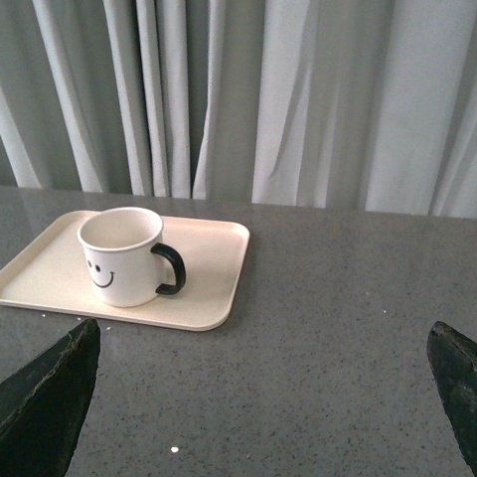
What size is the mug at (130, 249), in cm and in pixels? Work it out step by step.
Physical size ≈ 12.0 cm
Edges: (117, 208), (146, 301)
Size in the image = √((146 − 117)² + (301 − 208)²) = 97 px
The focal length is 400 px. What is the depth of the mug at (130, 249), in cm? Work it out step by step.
Depth = focal length × physical size / size in the image = 400 × 12.0 / 97 = 49.5 cm
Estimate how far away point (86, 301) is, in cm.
47.4
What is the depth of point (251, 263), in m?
0.541
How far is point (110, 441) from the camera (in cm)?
32.4
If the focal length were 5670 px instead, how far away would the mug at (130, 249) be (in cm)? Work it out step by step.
Depth = focal length × physical size / size in the image = 5670 × 12.0 / 97 = 701.4 cm
